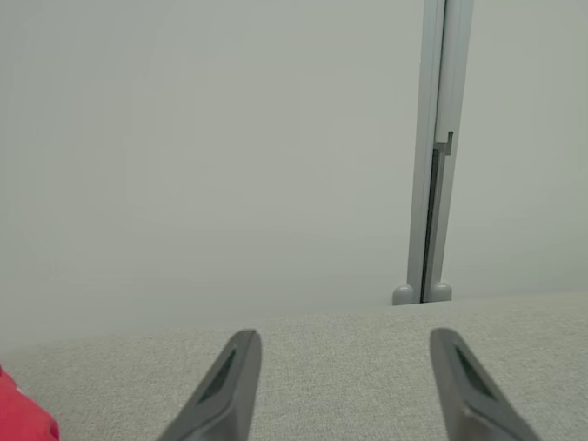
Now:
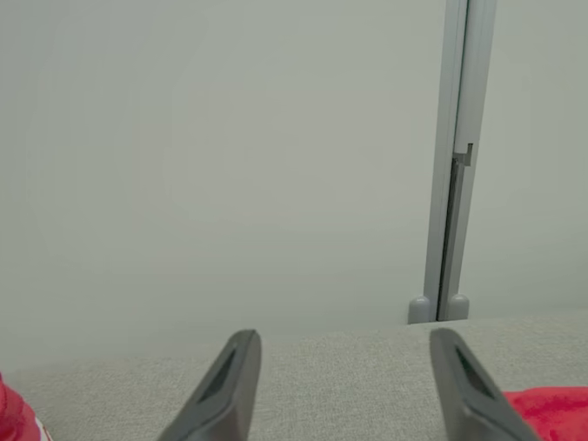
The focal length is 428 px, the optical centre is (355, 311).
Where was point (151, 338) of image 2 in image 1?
[137, 327]
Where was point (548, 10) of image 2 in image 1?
[524, 2]
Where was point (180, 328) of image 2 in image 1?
[165, 317]
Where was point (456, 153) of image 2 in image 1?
[437, 143]
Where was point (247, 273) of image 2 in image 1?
[232, 262]
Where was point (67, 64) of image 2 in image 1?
[50, 53]
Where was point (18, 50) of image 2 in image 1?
[1, 38]
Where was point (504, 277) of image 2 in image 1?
[485, 266]
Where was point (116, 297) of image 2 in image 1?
[101, 286]
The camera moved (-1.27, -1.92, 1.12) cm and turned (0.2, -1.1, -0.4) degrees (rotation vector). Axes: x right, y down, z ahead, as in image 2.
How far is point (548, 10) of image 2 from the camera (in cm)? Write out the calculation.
In image 1: (524, 2)
Lens distortion: too large to triangulate
Depth ≈ 59.5 cm
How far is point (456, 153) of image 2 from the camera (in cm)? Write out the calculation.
In image 1: (437, 143)
Lens distortion: small
With the camera's turn undone = (437, 143) rotated by (-0.2, 1.1, 0.4) degrees = (447, 145)
Parallax in x = 447 − 456 = -9 px, too small to triangulate
Depth ≈ 68.0 cm
